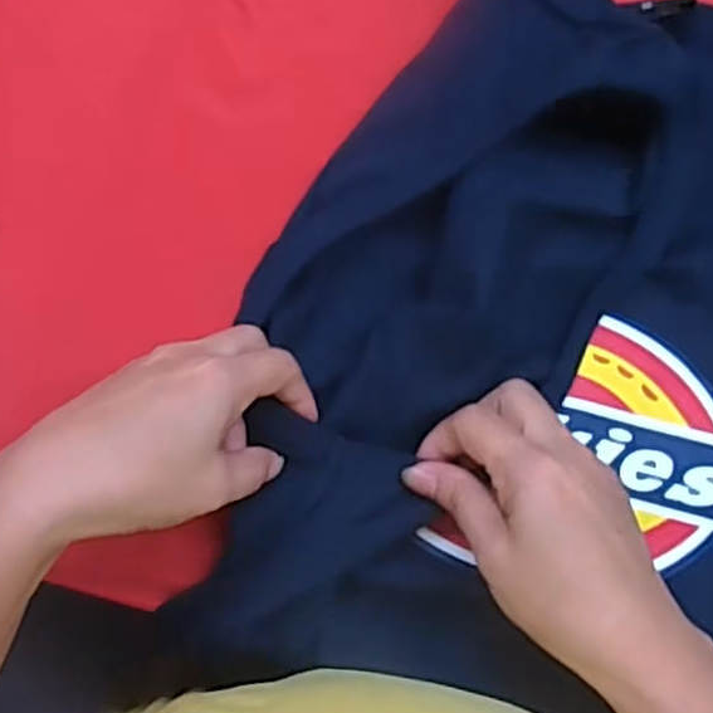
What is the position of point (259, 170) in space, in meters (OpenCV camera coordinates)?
(-0.051, -0.096, 0.424)

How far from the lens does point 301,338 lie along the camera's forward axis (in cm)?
39.2

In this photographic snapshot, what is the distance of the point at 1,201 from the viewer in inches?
15.75

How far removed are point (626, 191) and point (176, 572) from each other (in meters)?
0.27

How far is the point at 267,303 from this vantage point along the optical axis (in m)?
0.40

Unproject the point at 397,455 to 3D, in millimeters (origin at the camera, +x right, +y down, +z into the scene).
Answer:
(18, 45, 384)

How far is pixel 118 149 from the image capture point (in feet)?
1.34

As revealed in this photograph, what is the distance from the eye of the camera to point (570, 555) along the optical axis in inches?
12.92

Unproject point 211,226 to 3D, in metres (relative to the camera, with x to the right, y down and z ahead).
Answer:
(-0.075, -0.067, 0.421)

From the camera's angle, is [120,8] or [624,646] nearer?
[624,646]

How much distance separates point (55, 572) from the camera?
14.86 inches

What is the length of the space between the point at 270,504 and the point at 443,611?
0.09 metres

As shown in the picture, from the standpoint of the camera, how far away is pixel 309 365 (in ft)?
1.27

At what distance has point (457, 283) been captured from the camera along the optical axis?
39.0 cm

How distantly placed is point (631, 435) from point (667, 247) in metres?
0.09

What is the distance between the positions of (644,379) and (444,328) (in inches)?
3.98

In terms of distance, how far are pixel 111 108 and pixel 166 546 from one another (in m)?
0.22

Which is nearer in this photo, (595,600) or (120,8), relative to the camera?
(595,600)

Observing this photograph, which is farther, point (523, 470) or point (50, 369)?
point (50, 369)

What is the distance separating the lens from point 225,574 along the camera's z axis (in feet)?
1.23

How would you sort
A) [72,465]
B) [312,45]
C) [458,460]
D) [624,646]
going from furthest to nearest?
[312,45] → [458,460] → [624,646] → [72,465]

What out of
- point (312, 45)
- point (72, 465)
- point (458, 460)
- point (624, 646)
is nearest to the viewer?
point (72, 465)

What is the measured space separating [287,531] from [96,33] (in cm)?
26.8
